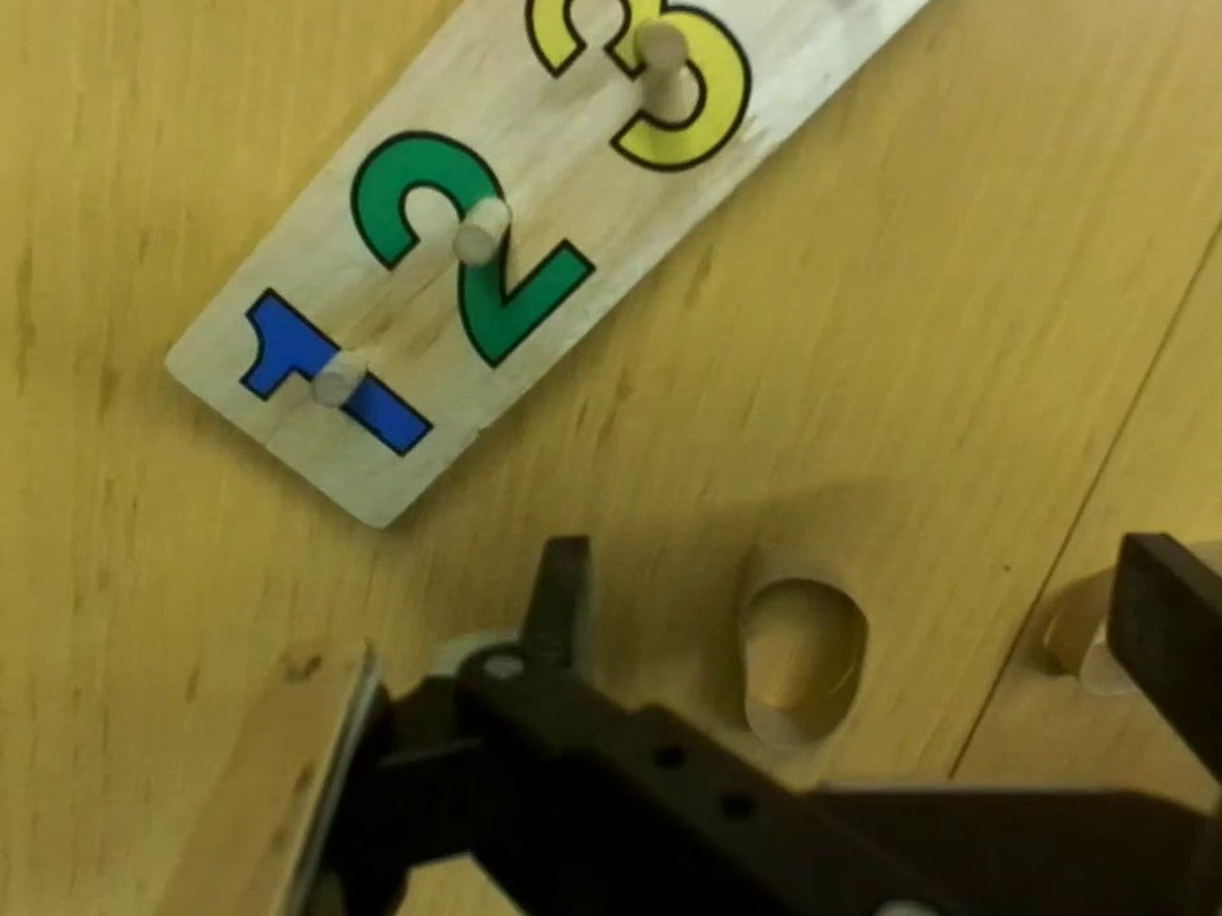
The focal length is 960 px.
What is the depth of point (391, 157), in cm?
16.7
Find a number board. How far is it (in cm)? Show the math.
Pixel: (527, 119)
Endpoints: (420, 55), (639, 280)
Size in pixels = √((639 - 420)² + (280 - 55)²) = 314 px
True size ≈ 5.2 cm
Distance = focal length × true size / size in pixels = 960 × 5.2 / 314 = 15.9 cm
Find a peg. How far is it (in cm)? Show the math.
Pixel: (486, 224)
Endpoints: (465, 264), (498, 199)
Size in pixels = √((498 - 465)² + (264 - 199)²) = 73 px
True size ≈ 1.3 cm
Distance = focal length × true size / size in pixels = 960 × 1.3 / 73 = 17.1 cm
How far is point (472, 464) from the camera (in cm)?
20.3
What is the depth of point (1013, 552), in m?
0.217
